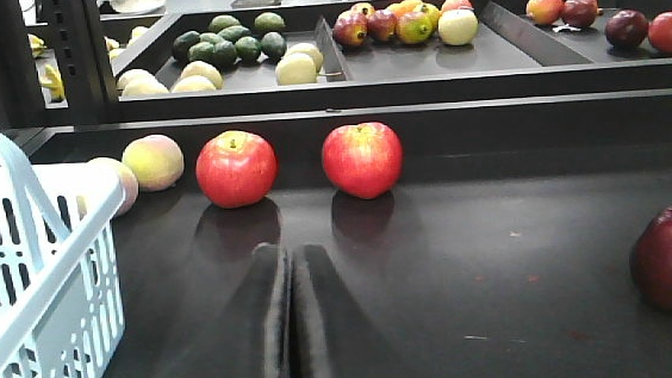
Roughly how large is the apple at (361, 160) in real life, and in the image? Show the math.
Actual span ≈ 9.5 cm
Edge pixels: (323, 160), (402, 160)
Span in pixels = 402 - 323 = 79 px
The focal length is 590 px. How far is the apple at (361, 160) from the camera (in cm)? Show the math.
Depth = focal length × actual span / span in pixels = 590 × 9.5 / 79 = 70.9 cm
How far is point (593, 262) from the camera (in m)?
0.570
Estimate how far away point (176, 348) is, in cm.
51.4
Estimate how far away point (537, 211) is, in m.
0.668
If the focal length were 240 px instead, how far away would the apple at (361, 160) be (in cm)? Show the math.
Depth = focal length × actual span / span in pixels = 240 × 9.5 / 79 = 28.9 cm
